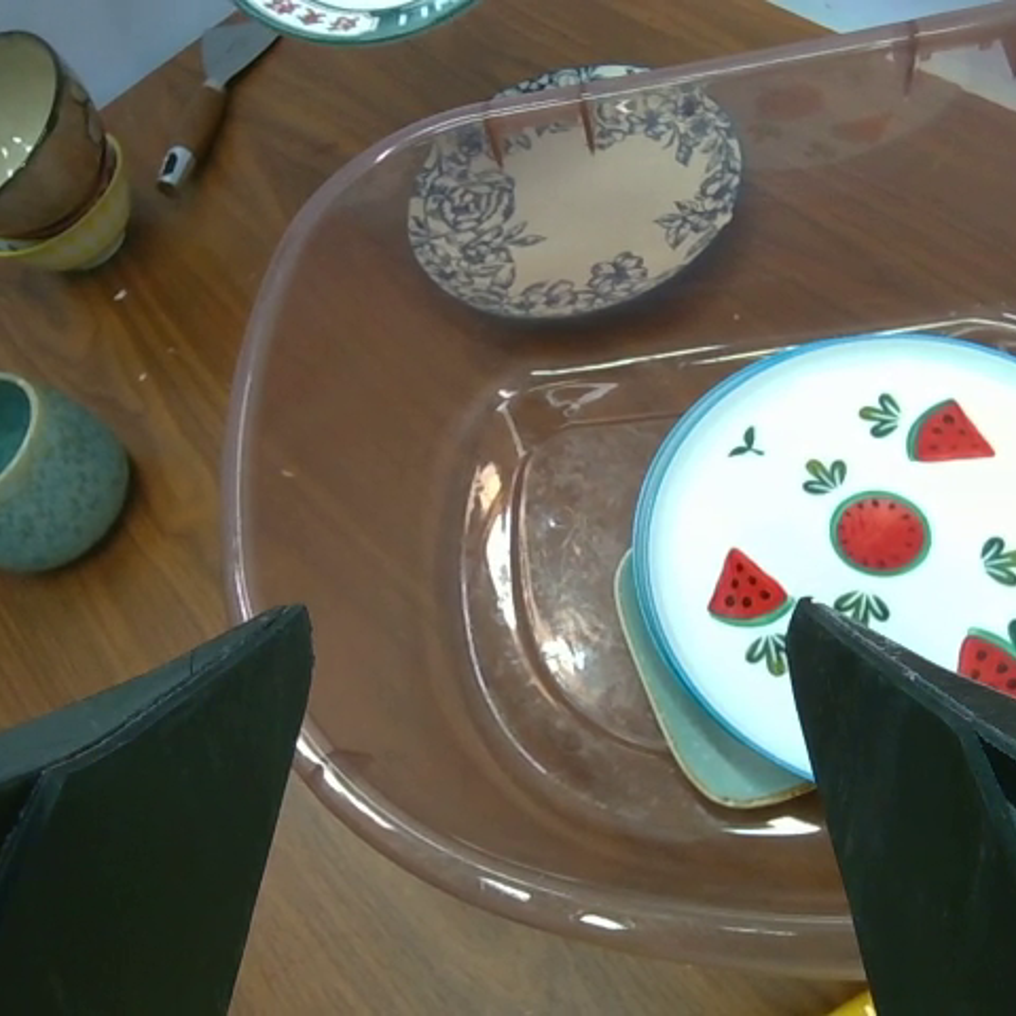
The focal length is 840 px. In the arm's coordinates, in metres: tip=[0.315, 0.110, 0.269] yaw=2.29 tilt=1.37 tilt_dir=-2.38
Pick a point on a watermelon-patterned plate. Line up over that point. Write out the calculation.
Watermelon-patterned plate: pixel (926, 485)
Where the gripper would land: (672, 825)
Error right in the picture ≈ 0.123 m
Error up in the picture ≈ 0.128 m
Picture right, in the arm's axes = (cos(yaw), sin(yaw)) = (cos(2.29), sin(2.29)) = (-0.659, 0.752)
Picture up, in the arm's axes = (-sin(yaw), cos(yaw)) = (-0.752, -0.659)
Move = error right × picture right + error up × picture up = 0.123 × (-0.659, 0.752) + 0.128 × (-0.752, -0.659) = (-0.177, 0.008) m
Goal = tip + move = (0.315, 0.110) + (-0.177, 0.008) = (0.138, 0.118) m
Length of the move = √((-0.177)² + 0.008²) = 0.177 m
Lined up to begin with (within 0.02 m)? 0.177 ≥ 0.02, so no
